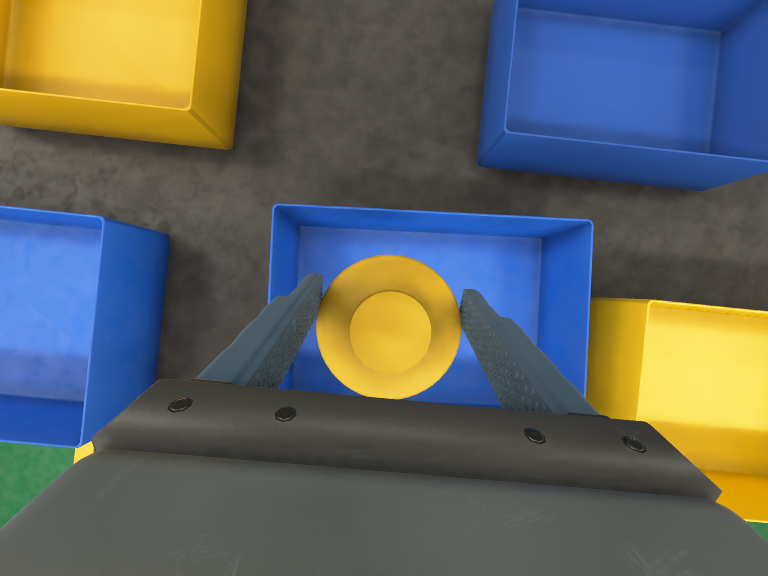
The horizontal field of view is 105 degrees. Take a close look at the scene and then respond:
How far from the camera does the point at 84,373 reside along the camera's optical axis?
56.2cm

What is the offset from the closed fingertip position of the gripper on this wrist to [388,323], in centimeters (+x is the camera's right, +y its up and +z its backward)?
(-0.3, -1.5, 2.7)

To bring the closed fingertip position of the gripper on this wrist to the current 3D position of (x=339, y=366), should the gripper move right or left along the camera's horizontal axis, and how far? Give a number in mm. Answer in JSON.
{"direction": "left", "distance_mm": 35}

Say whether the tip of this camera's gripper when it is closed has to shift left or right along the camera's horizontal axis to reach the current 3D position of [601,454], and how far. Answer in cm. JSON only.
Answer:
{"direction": "right", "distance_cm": 4.3}

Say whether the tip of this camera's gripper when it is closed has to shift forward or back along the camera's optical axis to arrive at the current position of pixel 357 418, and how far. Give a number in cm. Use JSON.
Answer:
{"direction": "back", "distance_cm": 13.9}

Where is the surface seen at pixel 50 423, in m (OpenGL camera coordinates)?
(-0.541, -0.220, -0.479)

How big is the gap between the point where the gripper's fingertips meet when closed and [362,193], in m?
0.42

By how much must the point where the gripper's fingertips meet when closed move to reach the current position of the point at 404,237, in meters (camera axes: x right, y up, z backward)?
(0.034, 0.104, -0.365)

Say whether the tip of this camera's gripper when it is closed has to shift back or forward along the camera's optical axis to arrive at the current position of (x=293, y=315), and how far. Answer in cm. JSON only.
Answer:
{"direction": "back", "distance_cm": 6.8}

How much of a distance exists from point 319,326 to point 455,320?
0.09 metres

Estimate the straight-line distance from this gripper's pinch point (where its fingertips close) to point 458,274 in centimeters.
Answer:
39.4

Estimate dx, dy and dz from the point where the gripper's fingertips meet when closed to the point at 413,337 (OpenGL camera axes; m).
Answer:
(0.013, -0.024, 0.027)

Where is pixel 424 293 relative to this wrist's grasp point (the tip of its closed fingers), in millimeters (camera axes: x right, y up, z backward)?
(22, 3, 10)

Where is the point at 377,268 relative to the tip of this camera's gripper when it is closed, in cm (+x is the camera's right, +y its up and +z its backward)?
(-1.0, 2.0, 0.9)

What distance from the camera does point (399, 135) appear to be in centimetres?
57.7

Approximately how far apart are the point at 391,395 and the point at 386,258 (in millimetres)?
93

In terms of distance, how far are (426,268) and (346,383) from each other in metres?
0.10

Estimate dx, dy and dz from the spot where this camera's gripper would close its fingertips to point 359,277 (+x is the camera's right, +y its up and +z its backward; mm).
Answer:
(-22, 14, 10)

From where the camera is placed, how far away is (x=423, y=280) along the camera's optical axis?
19.9 cm

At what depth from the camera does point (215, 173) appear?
57.0 cm
